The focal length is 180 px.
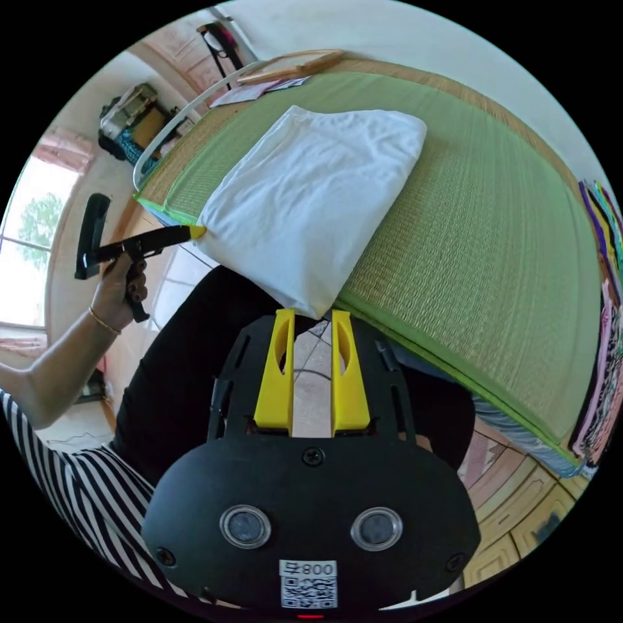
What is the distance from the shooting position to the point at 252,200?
330 millimetres

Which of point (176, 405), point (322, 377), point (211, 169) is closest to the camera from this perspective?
point (176, 405)

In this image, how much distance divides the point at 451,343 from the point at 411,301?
10.0 centimetres

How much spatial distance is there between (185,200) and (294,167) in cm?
35.4

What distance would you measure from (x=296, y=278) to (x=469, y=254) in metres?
0.325

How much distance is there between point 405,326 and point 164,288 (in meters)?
1.856

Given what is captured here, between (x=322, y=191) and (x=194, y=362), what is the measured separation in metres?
0.397

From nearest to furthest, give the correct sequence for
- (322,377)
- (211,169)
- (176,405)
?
(176,405) < (211,169) < (322,377)

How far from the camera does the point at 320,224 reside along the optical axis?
0.297 metres

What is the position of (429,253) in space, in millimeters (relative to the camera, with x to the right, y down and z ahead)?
(205, -113, 277)

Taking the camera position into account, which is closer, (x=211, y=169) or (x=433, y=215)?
(x=433, y=215)

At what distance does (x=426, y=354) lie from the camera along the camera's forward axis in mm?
269

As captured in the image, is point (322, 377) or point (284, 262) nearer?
point (284, 262)

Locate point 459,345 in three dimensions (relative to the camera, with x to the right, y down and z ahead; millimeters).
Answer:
(242, 49, 249)

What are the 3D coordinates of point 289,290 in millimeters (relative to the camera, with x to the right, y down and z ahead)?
(-42, -41, 284)

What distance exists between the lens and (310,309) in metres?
0.272

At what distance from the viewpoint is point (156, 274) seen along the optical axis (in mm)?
1365

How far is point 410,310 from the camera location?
277 millimetres

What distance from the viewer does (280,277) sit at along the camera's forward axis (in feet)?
0.954

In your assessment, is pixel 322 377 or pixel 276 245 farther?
pixel 322 377

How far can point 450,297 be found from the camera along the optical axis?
261mm

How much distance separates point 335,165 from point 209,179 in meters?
0.372

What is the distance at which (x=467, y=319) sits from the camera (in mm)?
249
